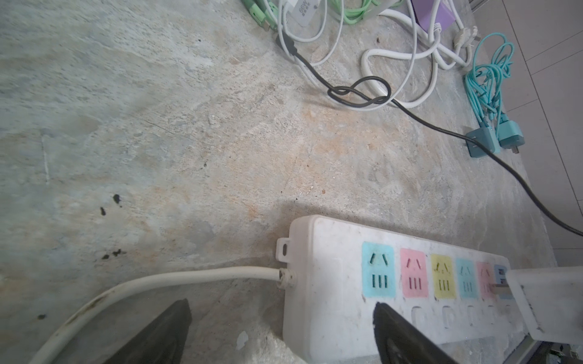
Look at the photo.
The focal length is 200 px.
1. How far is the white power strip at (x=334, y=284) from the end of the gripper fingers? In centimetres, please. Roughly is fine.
5
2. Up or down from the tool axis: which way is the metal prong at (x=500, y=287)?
down
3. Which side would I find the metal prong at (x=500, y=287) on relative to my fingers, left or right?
right
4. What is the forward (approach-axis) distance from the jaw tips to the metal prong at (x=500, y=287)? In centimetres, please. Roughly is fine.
9
